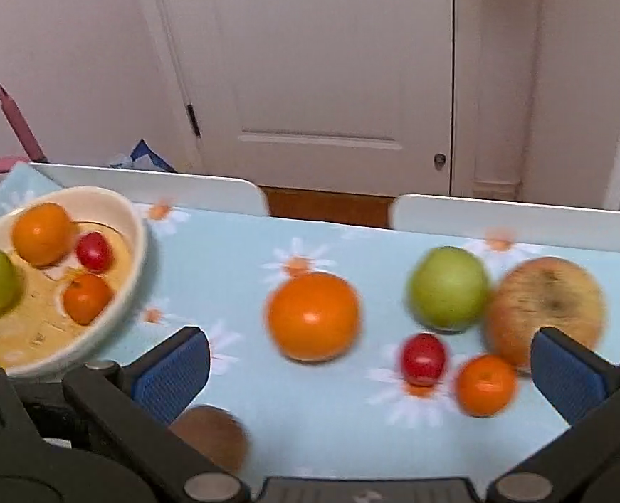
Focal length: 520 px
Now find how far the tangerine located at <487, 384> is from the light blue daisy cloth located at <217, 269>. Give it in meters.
About 0.22 m.
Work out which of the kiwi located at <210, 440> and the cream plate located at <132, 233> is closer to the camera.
The kiwi.
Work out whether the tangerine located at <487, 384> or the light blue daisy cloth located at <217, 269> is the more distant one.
The light blue daisy cloth.
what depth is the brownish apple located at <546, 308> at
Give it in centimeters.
About 27 cm.
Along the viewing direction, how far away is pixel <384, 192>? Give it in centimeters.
About 154 cm.
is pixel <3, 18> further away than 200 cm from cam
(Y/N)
N.
